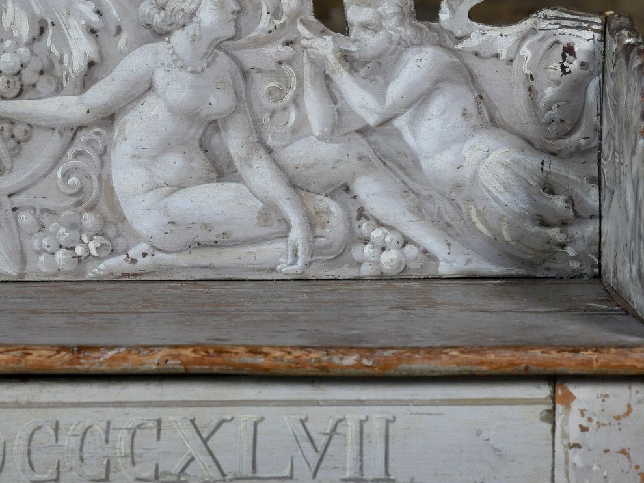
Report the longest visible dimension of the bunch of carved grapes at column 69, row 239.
0.12 m

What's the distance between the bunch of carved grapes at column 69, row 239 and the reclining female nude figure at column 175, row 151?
0.16 m

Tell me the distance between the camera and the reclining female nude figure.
1.91 m

